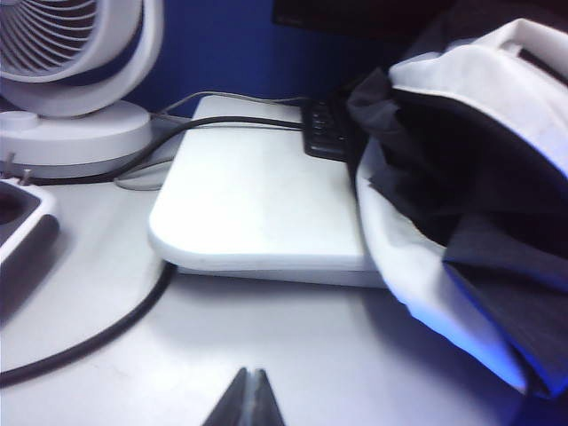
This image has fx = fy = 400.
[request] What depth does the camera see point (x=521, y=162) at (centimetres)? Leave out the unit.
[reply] 23.6
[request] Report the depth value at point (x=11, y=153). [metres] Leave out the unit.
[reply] 0.433
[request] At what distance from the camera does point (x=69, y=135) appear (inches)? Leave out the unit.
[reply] 17.7
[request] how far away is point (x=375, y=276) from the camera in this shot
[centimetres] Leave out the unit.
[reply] 34.5
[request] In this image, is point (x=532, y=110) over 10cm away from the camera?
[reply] Yes.
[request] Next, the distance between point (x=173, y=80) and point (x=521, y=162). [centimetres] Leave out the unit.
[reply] 61.2
